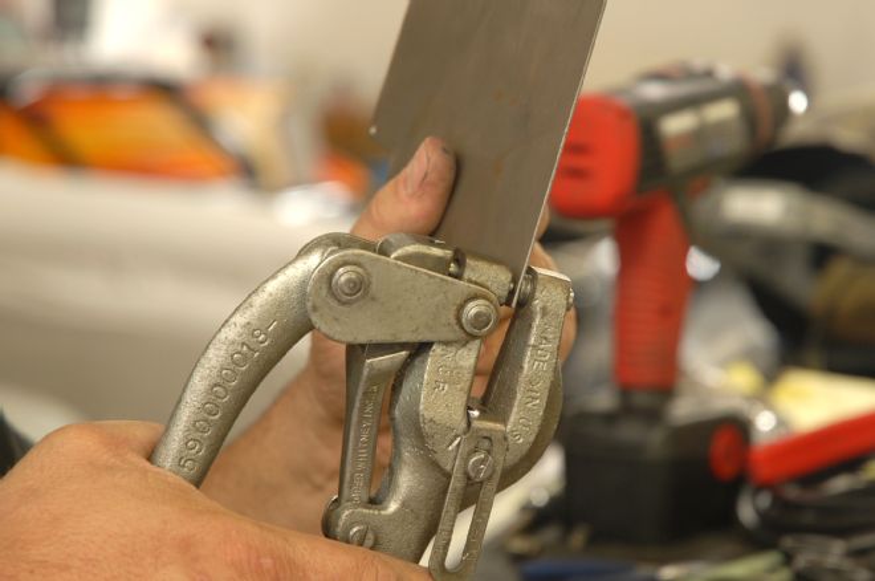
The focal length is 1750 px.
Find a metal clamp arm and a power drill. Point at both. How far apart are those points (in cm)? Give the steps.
Metal clamp arm: pixel (241, 362), depth ≈ 57.5 cm
Power drill: pixel (654, 292), depth ≈ 92.3 cm
Offset across the image ≈ 18.0 cm
Depth offset = 92.3 - 57.5 = 34.8 cm
Total distance = √(offset across the image² + depth offset²) = √(18.0² + 34.8²) = 39.2 cm
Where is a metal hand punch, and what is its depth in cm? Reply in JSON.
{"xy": [407, 358], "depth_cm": 58.7}
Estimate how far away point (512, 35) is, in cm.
61.8
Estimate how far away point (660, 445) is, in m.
0.872
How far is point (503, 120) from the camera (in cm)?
60.9
